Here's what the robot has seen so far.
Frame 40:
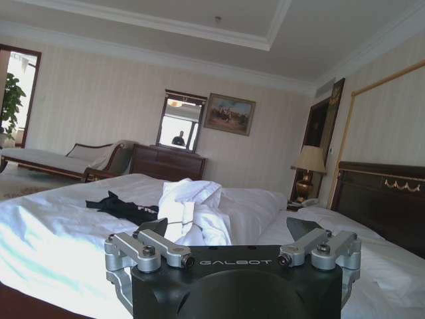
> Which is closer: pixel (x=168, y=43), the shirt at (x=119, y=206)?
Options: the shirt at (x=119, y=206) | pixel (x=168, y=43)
the shirt at (x=119, y=206)
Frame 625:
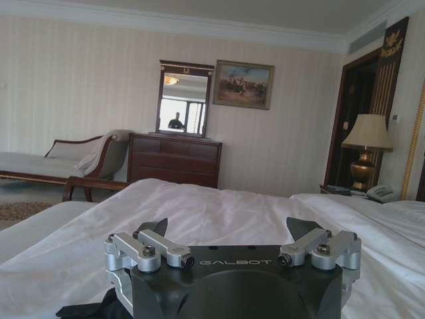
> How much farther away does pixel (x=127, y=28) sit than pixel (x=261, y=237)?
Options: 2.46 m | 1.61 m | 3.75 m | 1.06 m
2.46 m
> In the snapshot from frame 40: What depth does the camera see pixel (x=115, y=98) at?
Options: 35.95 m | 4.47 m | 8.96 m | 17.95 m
4.47 m
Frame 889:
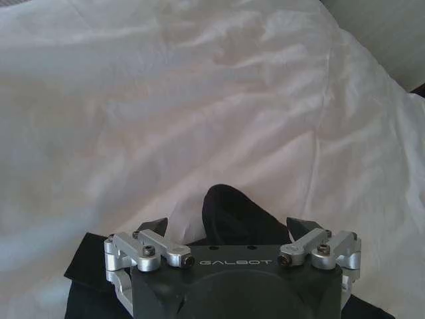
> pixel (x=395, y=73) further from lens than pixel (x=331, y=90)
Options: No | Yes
Yes
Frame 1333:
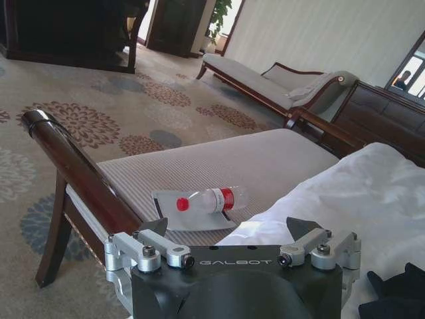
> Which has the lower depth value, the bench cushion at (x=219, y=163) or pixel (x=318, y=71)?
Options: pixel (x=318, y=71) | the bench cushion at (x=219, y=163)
the bench cushion at (x=219, y=163)
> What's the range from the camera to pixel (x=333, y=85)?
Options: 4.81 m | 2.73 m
2.73 m
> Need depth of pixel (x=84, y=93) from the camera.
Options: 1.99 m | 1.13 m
1.99 m
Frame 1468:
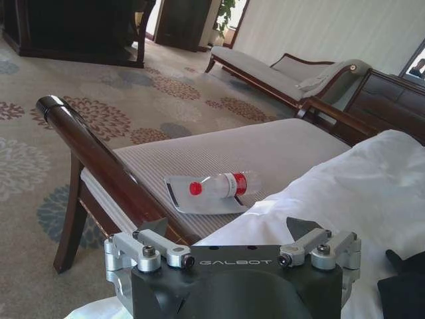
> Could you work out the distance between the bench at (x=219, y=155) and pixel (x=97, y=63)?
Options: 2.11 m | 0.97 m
2.11 m
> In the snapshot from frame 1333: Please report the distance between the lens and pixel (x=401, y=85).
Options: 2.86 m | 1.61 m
2.86 m
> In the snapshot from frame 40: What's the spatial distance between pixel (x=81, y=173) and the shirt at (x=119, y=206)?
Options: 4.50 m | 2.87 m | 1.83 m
2.87 m
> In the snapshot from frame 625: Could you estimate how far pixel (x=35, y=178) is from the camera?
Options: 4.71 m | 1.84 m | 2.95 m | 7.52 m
2.95 m
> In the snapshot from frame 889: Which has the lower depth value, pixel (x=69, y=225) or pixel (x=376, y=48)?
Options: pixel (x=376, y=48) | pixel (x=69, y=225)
pixel (x=69, y=225)
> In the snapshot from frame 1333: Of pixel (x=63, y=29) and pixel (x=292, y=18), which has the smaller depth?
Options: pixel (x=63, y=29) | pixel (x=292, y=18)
pixel (x=63, y=29)
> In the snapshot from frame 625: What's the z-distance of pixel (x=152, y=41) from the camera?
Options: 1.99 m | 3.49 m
3.49 m
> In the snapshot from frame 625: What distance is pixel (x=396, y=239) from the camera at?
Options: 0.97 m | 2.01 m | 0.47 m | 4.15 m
0.97 m
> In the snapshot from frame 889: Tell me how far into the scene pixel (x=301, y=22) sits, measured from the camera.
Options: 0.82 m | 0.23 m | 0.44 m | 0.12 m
0.82 m
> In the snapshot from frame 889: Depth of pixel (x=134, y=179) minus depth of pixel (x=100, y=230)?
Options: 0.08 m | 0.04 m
0.04 m
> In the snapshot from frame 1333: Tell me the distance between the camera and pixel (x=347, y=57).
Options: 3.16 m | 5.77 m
3.16 m
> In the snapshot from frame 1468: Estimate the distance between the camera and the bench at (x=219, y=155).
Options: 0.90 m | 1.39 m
0.90 m
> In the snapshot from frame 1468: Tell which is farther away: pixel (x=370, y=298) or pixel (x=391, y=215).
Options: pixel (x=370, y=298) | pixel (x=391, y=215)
pixel (x=391, y=215)
